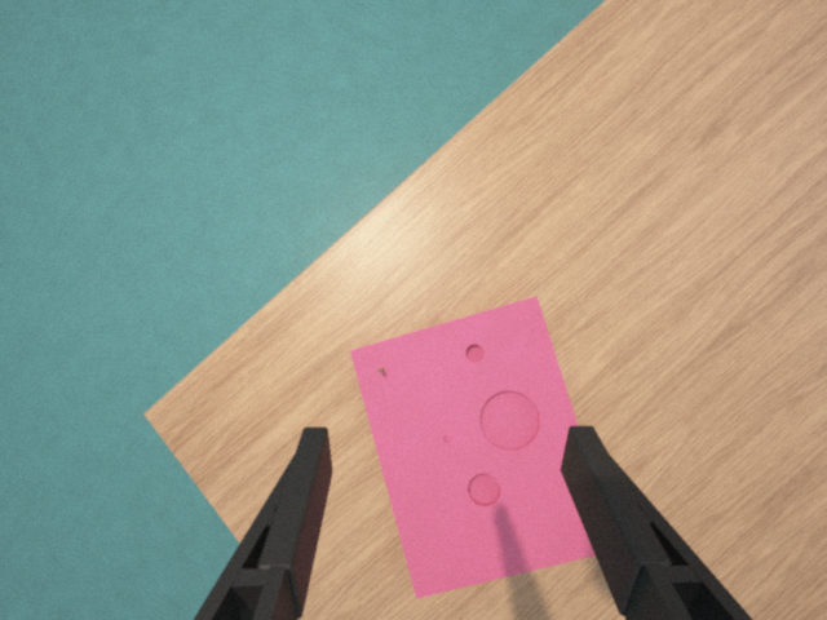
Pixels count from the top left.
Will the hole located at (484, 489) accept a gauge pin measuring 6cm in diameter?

no

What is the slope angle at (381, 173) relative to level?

0°

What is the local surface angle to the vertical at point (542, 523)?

90°

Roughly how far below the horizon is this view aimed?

83°

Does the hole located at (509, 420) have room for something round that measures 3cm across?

yes

